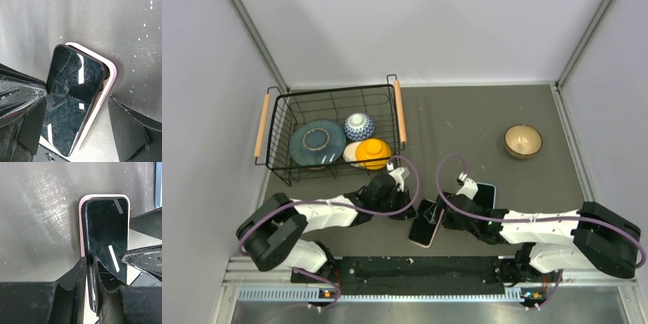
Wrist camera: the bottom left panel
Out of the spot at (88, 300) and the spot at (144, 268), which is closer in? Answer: The spot at (144, 268) is closer to the camera.
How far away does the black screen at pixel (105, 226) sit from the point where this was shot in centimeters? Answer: 15.0 centimetres or so.
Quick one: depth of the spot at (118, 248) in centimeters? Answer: Roughly 17.2 centimetres from the viewpoint.
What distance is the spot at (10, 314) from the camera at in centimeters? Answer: It's roughly 3.1 centimetres from the lens.
